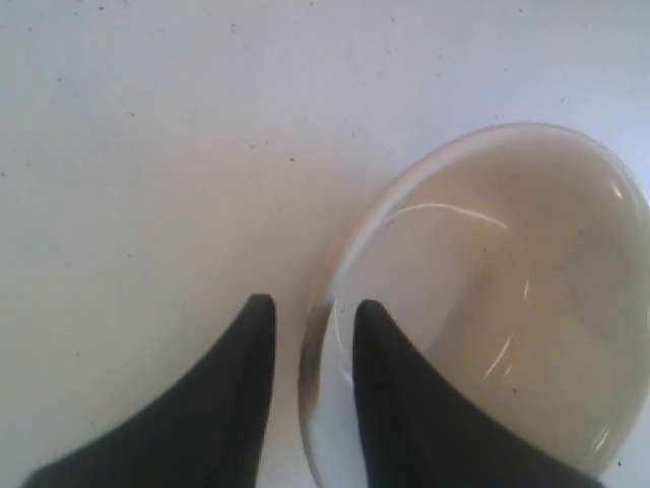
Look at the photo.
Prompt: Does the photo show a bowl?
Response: yes

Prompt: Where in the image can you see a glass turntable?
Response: I can't tell, because I don't see any glass turntable.

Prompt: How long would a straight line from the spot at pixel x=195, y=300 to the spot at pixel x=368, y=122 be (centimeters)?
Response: 8.6 cm

